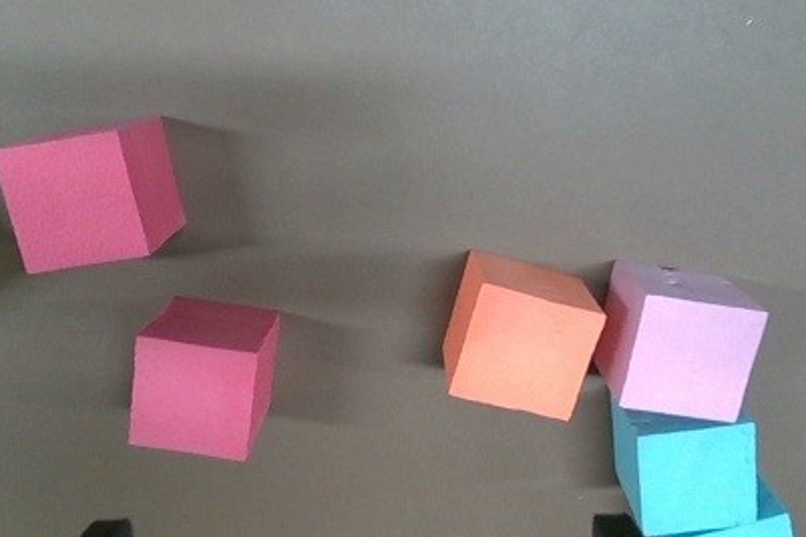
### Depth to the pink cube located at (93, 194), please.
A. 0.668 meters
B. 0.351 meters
B. 0.351 meters

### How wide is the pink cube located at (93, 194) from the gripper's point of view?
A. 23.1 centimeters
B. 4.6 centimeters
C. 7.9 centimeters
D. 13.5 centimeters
C. 7.9 centimeters

